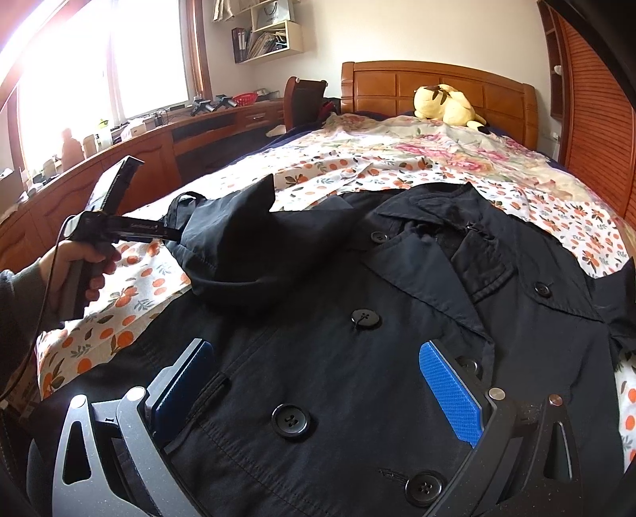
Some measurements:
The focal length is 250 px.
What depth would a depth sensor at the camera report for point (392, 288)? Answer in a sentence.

It's 9.2 inches away.

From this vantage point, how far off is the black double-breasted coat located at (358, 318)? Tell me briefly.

Close to 8.2 inches.

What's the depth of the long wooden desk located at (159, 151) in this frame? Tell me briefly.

34.2 inches, roughly.

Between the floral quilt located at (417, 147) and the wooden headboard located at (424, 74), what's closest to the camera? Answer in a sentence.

The floral quilt is nearer the lens.

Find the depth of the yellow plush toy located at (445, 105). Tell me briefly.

Estimated at 40.5 inches.

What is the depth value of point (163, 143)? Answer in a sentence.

The depth is 34.3 inches.

